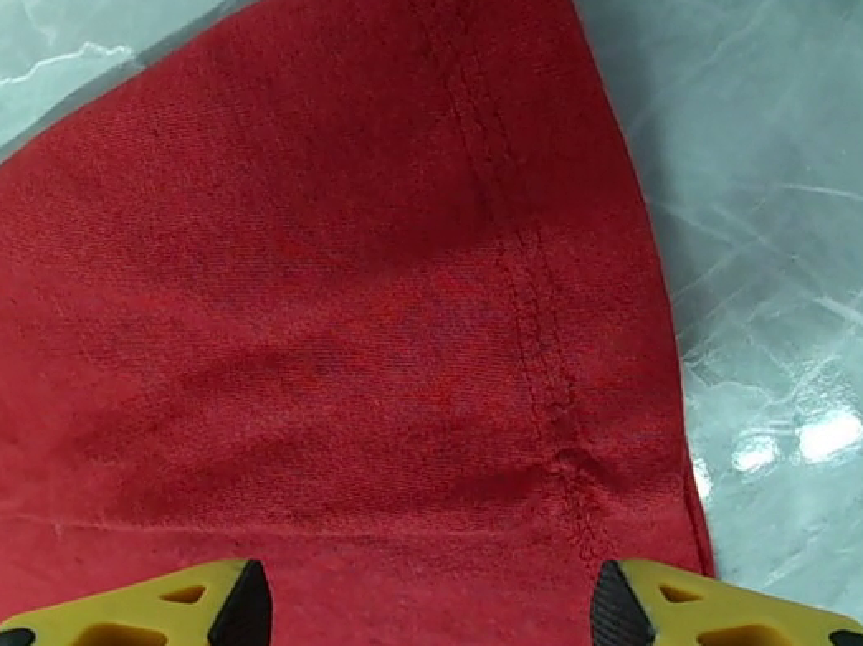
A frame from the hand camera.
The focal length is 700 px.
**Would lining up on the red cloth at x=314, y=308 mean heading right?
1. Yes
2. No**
2

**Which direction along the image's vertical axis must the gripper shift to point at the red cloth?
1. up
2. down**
1

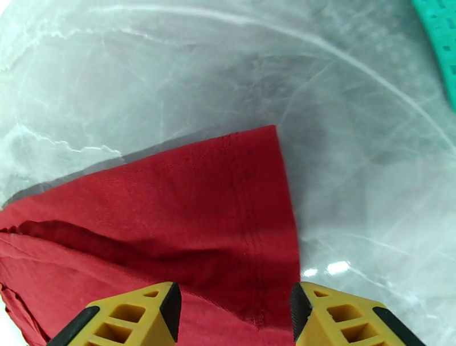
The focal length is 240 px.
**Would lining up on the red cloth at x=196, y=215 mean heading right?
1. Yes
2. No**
2

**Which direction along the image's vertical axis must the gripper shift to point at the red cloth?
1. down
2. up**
2

